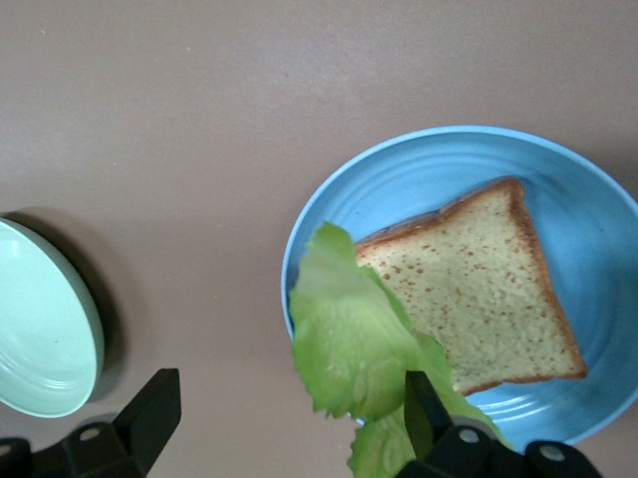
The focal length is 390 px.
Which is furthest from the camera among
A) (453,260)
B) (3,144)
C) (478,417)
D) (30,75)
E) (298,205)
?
(3,144)

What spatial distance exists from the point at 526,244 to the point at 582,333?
6.7cm

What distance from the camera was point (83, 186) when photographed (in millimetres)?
298

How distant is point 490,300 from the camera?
204 mm

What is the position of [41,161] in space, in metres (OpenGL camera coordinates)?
(-0.223, 0.063, -0.304)

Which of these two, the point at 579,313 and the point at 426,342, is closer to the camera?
the point at 426,342

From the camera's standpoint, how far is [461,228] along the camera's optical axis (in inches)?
7.82

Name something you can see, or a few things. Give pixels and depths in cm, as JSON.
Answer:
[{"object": "blue plate", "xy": [558, 168], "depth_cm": 18.3}, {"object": "crinkled green lettuce leaf", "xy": [349, 339], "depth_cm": 14.9}]

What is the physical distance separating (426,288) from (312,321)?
0.086 metres

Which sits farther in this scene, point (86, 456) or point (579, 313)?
point (579, 313)

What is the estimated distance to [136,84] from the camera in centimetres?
25.9

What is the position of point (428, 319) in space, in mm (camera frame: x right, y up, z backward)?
(60, -44, -217)

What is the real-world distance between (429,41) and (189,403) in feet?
1.064

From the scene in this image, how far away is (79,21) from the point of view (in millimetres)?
259

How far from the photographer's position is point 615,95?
0.596 feet

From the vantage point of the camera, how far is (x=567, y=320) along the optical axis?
21.1cm

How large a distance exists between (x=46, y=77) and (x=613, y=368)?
0.408 meters

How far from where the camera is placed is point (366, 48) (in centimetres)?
20.9
